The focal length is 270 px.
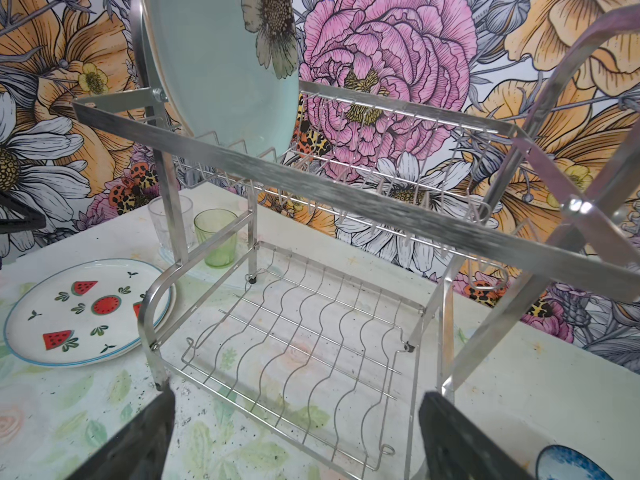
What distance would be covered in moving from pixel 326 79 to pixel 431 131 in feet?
0.778

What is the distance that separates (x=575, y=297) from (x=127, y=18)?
104.6 centimetres

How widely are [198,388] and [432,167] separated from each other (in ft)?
1.801

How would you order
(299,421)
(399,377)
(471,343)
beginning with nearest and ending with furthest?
(471,343)
(299,421)
(399,377)

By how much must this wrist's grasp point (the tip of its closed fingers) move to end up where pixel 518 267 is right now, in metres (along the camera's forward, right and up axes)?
(0.021, 0.086, 0.045)

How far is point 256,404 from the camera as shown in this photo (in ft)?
1.125

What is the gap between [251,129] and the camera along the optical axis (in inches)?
10.28

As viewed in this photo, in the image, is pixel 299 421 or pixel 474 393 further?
pixel 474 393

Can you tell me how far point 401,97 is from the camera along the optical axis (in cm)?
53.9

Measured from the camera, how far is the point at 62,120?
1.681 feet

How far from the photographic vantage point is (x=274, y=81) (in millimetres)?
295

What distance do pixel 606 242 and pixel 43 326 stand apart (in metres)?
0.576

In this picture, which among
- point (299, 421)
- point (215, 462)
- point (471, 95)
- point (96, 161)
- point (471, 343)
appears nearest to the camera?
point (471, 343)

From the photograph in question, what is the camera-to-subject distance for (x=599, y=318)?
1.781 ft

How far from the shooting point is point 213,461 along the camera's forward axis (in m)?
0.290

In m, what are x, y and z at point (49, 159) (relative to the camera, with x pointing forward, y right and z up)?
(0.512, -0.553, 0.155)

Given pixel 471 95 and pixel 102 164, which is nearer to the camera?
pixel 471 95

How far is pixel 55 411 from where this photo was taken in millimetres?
294

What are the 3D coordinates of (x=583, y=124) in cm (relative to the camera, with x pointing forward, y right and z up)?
(45.0, 39.2, 16.2)

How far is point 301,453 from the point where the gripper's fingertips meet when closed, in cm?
29.3

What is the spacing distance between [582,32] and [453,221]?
499 mm

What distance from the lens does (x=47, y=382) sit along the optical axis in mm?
315

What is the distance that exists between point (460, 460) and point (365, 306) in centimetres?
46.5

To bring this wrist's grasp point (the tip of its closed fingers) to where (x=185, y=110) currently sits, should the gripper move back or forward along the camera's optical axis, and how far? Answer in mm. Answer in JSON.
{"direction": "forward", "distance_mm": 84}

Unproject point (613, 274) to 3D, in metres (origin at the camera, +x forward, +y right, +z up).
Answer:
(0.107, 0.106, -0.012)

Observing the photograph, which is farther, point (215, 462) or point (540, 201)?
point (540, 201)

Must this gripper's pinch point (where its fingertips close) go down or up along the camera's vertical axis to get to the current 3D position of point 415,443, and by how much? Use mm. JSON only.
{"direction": "down", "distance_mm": 194}
